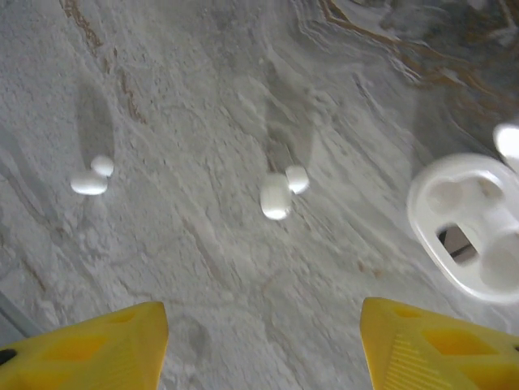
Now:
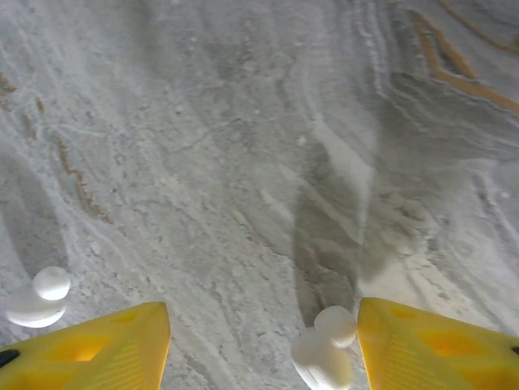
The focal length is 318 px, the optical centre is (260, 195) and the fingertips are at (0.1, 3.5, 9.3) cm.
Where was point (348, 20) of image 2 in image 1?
out of view
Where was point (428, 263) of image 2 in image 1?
[333, 131]
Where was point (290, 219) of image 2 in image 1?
[254, 110]
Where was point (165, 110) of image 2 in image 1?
[187, 50]
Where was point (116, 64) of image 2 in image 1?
[162, 26]
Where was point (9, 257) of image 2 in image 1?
[75, 156]
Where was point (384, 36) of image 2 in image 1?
[302, 2]
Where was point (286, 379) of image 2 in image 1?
[249, 230]
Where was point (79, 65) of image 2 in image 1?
[142, 27]
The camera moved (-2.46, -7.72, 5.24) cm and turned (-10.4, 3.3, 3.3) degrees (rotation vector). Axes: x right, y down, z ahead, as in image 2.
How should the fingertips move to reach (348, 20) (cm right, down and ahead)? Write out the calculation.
Match in image 1: out of view, so can't triangulate
Estimated depth ≈ 7.7 cm
Right of the camera = (x − centre x) × depth / focal length = (348 − 260) × 7.7 / 318 = 2.1 cm
Down from the camera = (y − centre y) × depth / focal length = (20 − 195) × 7.7 / 318 = -4.2 cm
From the fingertips = (right, down, depth) − fingertips = (2.1, -4.2, 7.7) − (0.1, 3.5, 9.3) = (2.0, -7.7, -1.6) cm
If I closed now, would that point be between the fingertips? no
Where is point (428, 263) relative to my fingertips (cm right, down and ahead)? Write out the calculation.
Match in image 1: (333, 131)
Lens distortion: small
With the camera's turn undone = (333, 131) rotated by (10.4, -3.3, -3.3) degrees = (312, 65)
Disparity in y = 65 − 263 = -198 px
Pixels from centre = 65 − 195 = -130 px
Depth = (focal length × move down − pixels from centre × move ahead) / disparity = (318 × (-7.72) − (-130) × 5.24) / (-198) = (-2454.96 − (-681.2)) / (-198) = -1773.76 / (-198) = 9.0 cm
Right of the camera = (x − centre x) × depth / focal length = (428 − 260) × 9.0 / 318 = 4.8 cm
Down from the camera = (y − centre y) × depth / focal length = (263 − 195) × 9.0 / 318 = 1.9 cm
From the fingertips = (right, down, depth) − fingertips = (4.8, 1.9, 9.0) − (0.1, 3.5, 9.3) = (4.7, -1.6, -0.3) cm
If I closed now, would that point be between the fingertips? maybe
